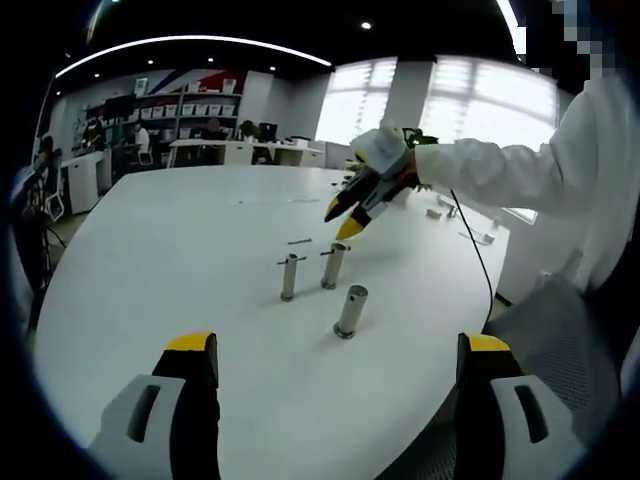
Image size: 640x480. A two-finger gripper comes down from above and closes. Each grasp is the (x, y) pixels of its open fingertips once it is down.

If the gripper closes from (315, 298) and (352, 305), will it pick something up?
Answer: No

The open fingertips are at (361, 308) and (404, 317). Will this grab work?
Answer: No

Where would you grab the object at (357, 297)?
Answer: [[325, 305], [375, 318]]

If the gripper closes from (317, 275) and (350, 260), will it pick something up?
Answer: Yes

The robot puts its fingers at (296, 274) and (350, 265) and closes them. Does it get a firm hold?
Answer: No

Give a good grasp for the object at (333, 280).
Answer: [[310, 263], [354, 266]]

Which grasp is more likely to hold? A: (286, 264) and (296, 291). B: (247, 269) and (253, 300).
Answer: A

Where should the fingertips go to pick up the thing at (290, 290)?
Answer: [[276, 271], [306, 282]]

